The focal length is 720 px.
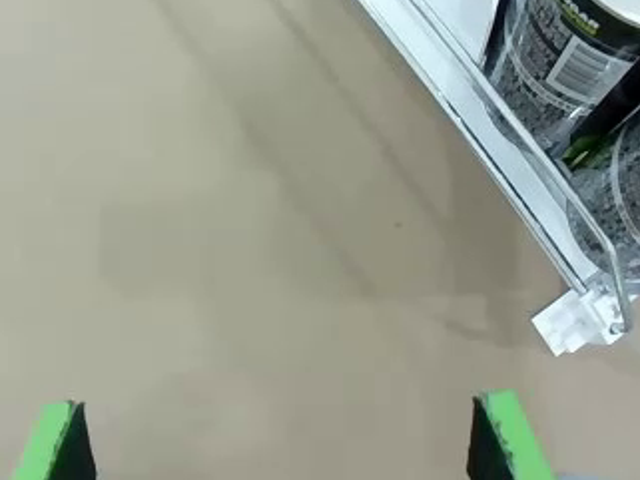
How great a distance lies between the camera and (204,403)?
26.3 cm

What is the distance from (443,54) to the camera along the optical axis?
26.1cm

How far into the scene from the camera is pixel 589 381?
0.835ft

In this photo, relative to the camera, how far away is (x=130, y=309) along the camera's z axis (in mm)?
268

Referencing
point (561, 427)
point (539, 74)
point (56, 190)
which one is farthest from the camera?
point (56, 190)

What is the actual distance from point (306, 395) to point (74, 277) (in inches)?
3.97

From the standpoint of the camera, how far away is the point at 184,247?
26.9 cm

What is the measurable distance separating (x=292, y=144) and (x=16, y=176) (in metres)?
0.115

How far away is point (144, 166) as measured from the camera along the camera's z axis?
27.4 cm

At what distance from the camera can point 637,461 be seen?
250 millimetres

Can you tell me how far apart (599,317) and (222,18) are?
0.184 meters

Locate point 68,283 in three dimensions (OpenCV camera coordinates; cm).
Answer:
(-9.9, 1.8, 27.1)

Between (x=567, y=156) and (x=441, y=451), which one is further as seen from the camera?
(x=441, y=451)

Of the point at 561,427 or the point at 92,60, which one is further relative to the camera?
the point at 92,60

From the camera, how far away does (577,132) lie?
207 mm

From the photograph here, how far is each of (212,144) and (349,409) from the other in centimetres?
11.3

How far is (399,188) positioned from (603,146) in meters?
0.085

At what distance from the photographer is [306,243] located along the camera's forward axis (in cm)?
26.7

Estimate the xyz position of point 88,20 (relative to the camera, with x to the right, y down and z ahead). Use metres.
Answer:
(-0.097, -0.092, 0.282)

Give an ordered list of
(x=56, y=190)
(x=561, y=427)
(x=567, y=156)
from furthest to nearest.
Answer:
(x=56, y=190) → (x=561, y=427) → (x=567, y=156)

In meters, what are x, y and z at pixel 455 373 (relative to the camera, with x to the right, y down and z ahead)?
(0.050, 0.049, 0.258)

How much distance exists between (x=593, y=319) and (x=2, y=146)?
243 mm

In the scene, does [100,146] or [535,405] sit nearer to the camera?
[535,405]
